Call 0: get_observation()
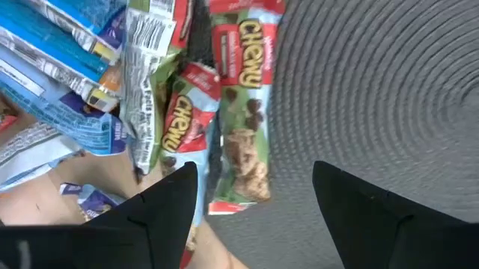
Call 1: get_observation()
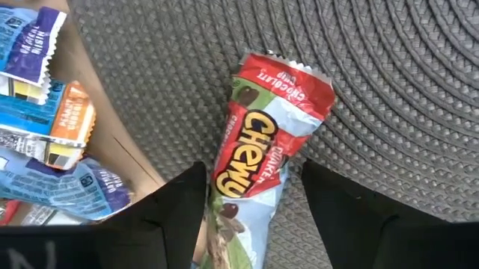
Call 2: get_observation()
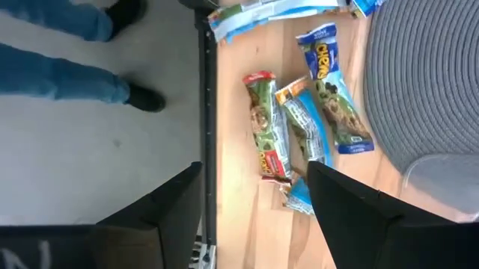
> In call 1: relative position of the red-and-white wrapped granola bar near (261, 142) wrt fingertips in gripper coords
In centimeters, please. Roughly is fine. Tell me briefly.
Estimate: 0 cm to the left, 2 cm up and 2 cm back.
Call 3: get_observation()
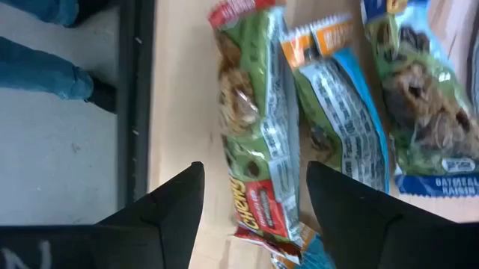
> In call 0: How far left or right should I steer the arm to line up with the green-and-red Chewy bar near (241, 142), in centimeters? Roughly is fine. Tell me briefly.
Probably 1 cm to the left.
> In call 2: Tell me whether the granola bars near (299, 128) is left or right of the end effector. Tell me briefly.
Confirmed: right.
